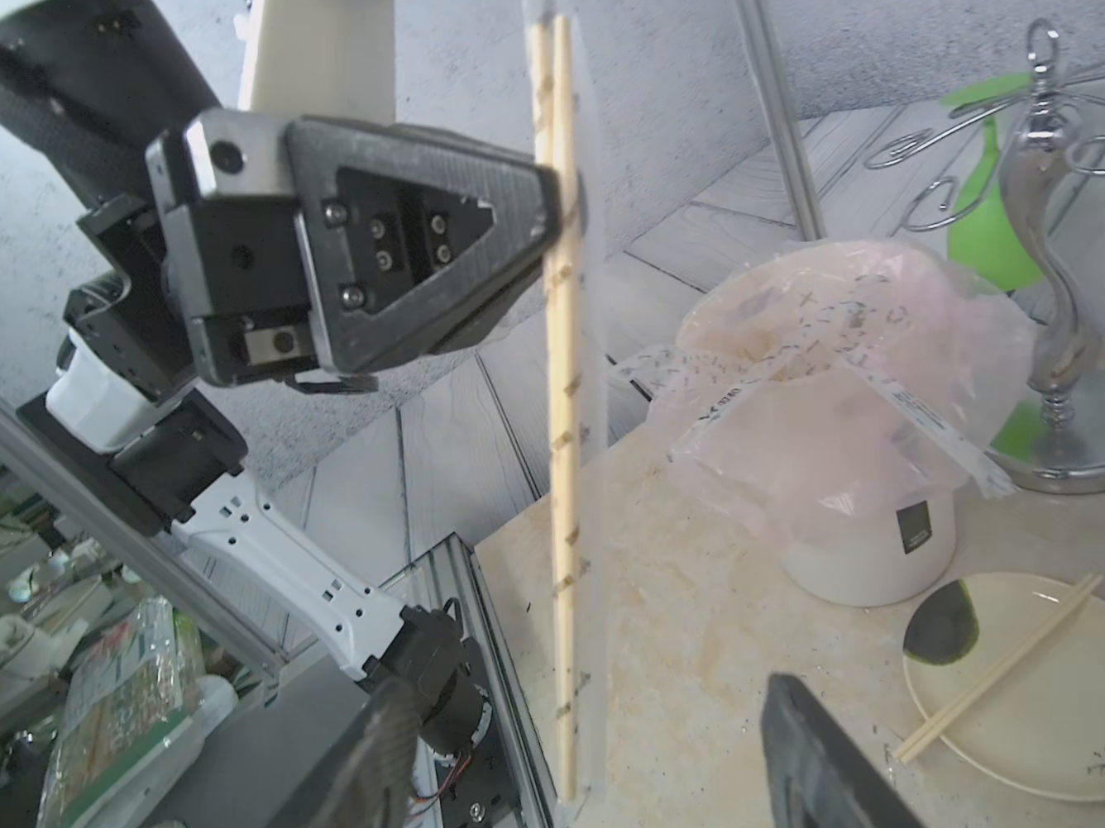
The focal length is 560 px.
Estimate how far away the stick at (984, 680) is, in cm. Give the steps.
Real size ~ 19.0 cm
Edges: (899, 758), (1101, 576)
Apparent size = sqrt((1101 - 899)**2 + (758 - 576)**2) = 272 px
Distance from the camera = focal length * real size / apparent size = 560 * 19.0 / 272 = 39.1 cm
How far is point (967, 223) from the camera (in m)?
0.498
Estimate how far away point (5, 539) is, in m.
0.661
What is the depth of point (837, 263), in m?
0.453
